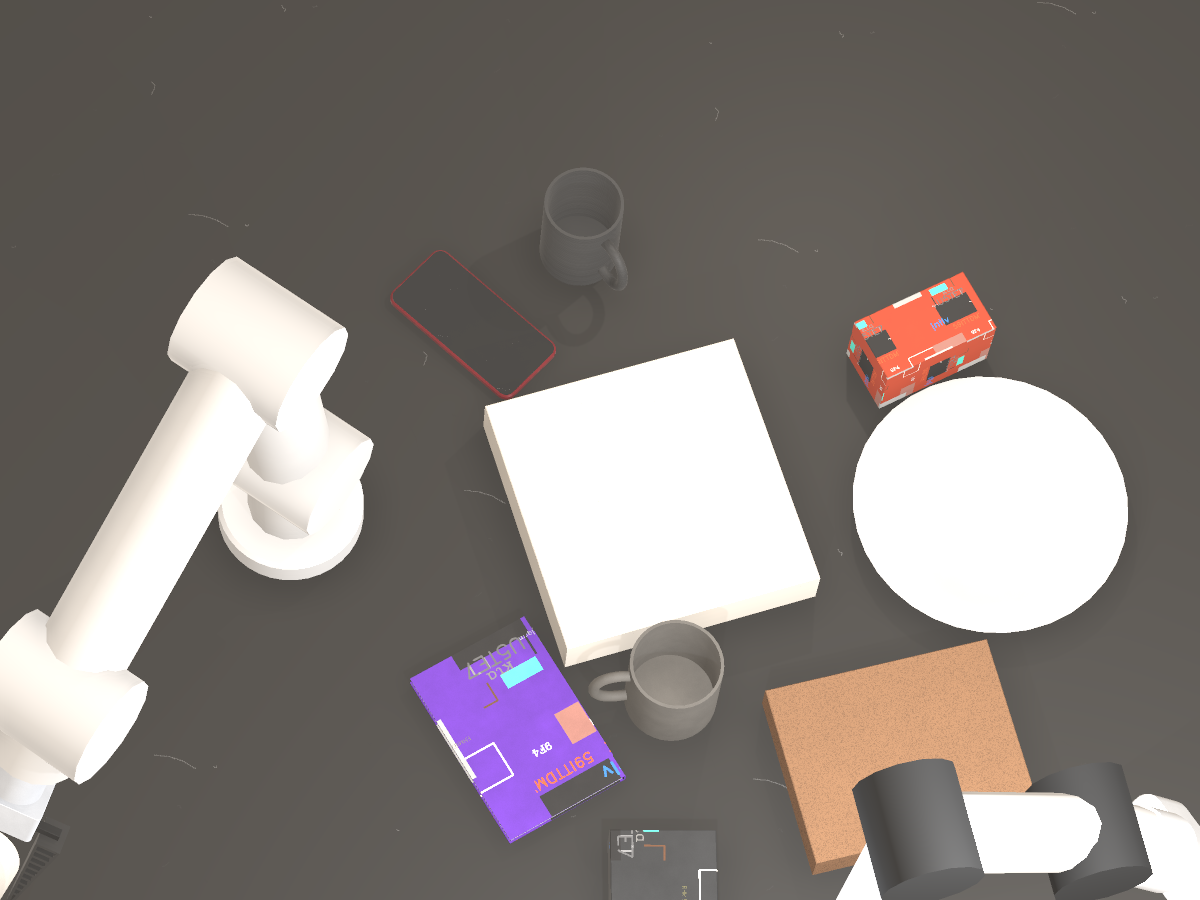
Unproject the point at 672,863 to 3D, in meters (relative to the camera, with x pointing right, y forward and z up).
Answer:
(0.066, 4.234, -0.377)

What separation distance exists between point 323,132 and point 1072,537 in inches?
32.72

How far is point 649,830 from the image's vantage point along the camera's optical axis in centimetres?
424.5

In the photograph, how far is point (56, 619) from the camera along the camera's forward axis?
393.7 centimetres

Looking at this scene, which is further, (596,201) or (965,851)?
(596,201)

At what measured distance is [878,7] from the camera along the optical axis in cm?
463.4

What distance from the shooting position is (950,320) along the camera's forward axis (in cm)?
442.1

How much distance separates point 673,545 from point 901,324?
1.020 ft

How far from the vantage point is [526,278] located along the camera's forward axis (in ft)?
14.750

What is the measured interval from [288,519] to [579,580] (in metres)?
0.285

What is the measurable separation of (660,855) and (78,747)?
605 millimetres

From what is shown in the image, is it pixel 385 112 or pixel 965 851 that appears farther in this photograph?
pixel 385 112

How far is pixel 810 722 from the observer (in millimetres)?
4296

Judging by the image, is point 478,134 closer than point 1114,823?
No

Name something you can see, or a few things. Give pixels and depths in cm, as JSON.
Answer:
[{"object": "book", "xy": [517, 729], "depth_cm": 430.4}]

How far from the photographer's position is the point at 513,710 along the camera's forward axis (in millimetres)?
4311

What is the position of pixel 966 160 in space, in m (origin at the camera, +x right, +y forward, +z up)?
(0.361, 4.573, 0.285)

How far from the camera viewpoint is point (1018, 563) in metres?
4.404
